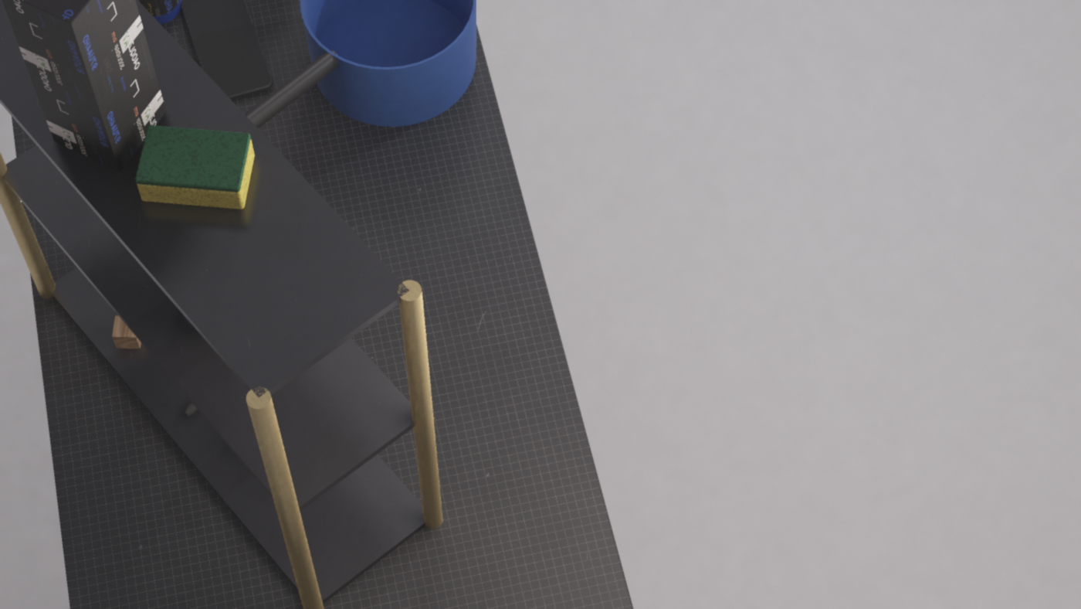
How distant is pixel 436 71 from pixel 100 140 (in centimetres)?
63.4

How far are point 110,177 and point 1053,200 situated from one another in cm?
195.7

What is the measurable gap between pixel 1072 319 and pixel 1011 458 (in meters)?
0.273

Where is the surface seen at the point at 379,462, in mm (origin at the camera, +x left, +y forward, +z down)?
(169, 2053, 166)

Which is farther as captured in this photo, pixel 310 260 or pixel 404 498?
pixel 404 498

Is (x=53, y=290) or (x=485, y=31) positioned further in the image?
(x=485, y=31)

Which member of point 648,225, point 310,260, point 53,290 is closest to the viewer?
point 310,260

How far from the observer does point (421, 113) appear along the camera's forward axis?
2262 millimetres

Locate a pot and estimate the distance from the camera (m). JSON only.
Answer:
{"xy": [383, 46], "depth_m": 2.326}

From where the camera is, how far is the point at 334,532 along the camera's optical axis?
2.014 m

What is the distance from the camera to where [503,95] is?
3.306m

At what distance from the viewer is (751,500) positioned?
2.942 metres

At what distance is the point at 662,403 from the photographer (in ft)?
9.912

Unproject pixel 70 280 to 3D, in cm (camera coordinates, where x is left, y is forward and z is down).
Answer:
(51.8, 216.0, -2.7)

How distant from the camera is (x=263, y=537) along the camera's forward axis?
201.1 cm

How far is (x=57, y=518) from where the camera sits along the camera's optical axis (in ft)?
9.580

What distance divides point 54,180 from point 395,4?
0.567m

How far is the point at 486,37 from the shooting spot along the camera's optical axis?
3.366 metres
